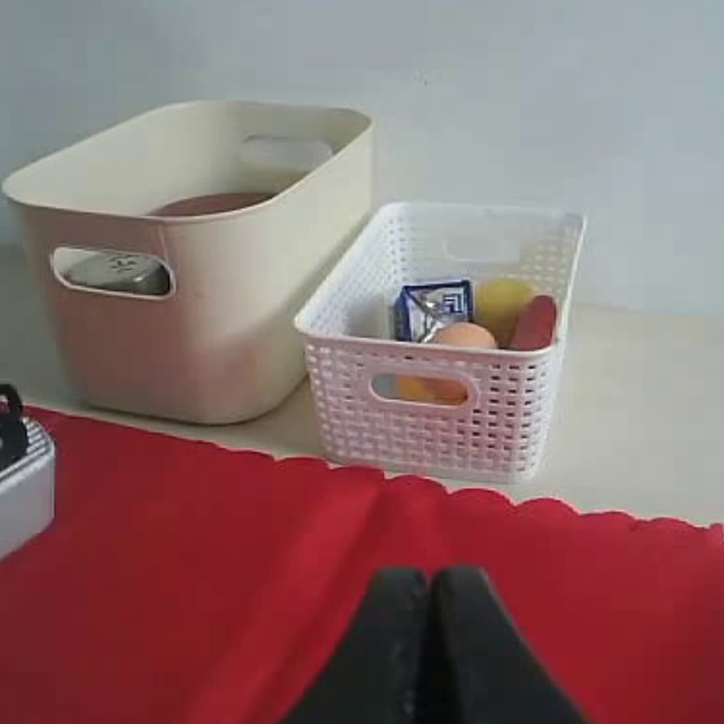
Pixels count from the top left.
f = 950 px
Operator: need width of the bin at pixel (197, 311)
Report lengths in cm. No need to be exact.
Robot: 18 cm
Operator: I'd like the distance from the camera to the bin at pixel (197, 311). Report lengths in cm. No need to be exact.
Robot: 55 cm
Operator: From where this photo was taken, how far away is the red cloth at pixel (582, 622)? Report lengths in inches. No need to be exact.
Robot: 17 in
